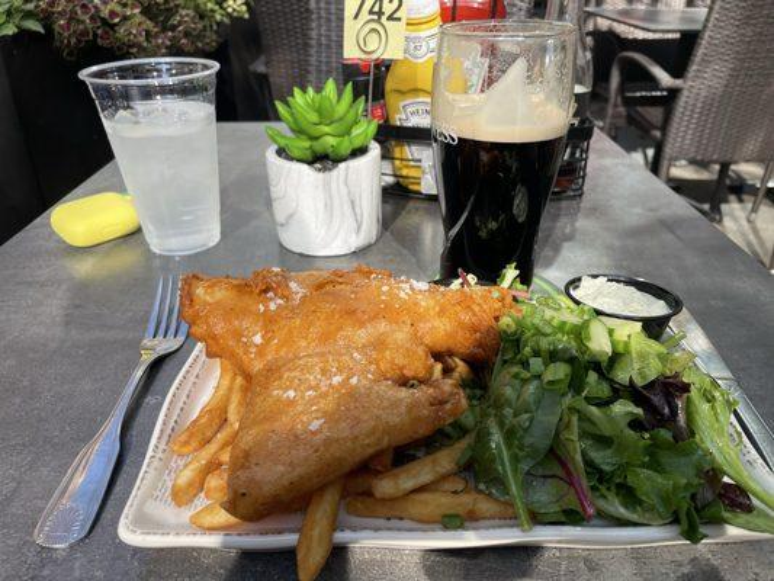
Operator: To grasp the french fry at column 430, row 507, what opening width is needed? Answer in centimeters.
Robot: 1.2
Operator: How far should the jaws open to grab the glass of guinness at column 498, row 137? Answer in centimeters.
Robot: 7.5
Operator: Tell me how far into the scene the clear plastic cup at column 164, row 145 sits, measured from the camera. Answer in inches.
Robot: 20.0
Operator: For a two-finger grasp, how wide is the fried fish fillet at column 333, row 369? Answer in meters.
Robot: 0.089
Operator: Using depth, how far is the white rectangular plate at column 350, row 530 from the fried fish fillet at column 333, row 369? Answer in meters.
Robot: 0.068
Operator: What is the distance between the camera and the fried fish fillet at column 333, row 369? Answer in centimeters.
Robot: 33.2
